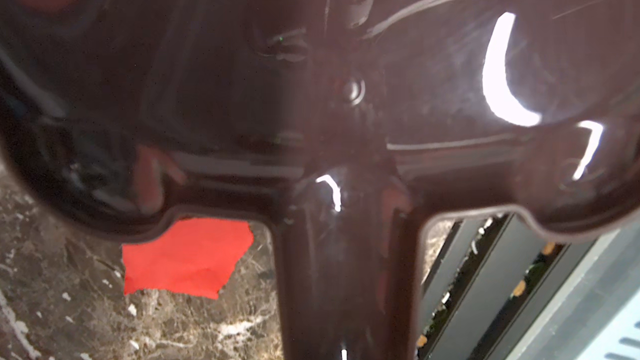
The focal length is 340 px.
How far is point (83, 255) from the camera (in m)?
0.16
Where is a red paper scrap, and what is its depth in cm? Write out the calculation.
Location: (186, 262)
Edge pixels: (122, 253), (238, 260)
Apparent size = √((238 − 122)² + (260 − 253)²) = 116 px
True size ≈ 5.5 cm
Depth = focal length × true size ÷ apparent size = 340 × 5.5 ÷ 116 = 16.1 cm
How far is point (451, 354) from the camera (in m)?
0.18
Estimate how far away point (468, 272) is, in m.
0.16
